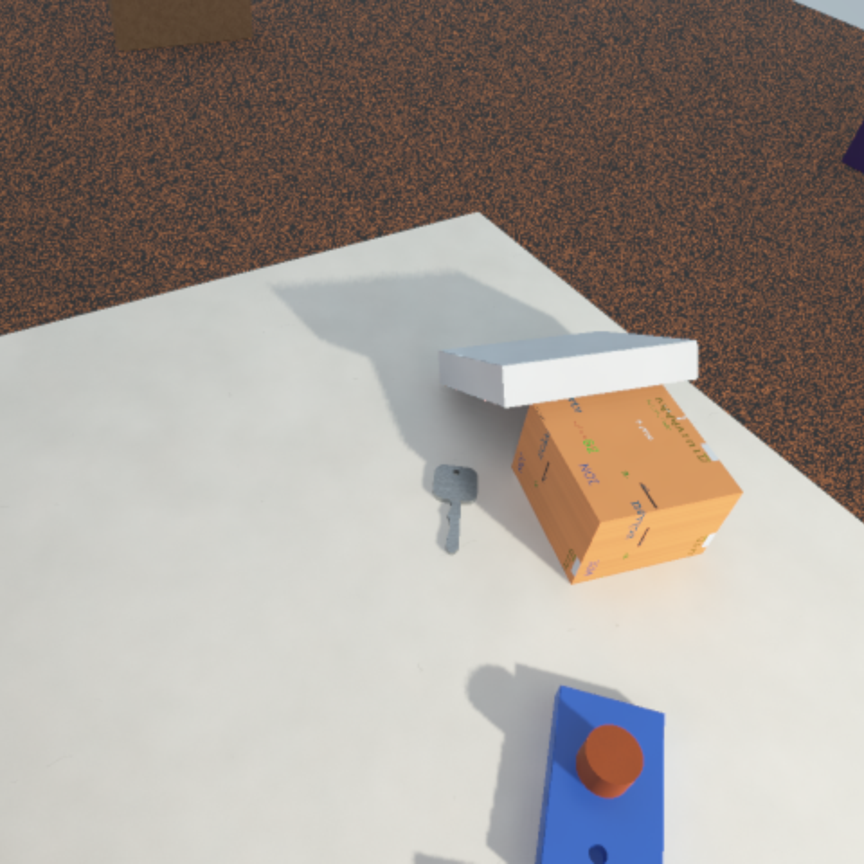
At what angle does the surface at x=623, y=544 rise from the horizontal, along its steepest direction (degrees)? 90
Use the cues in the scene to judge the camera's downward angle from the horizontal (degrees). 46
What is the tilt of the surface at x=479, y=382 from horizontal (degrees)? 90
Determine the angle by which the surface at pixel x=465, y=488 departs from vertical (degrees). 89
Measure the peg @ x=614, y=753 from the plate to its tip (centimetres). 1.5
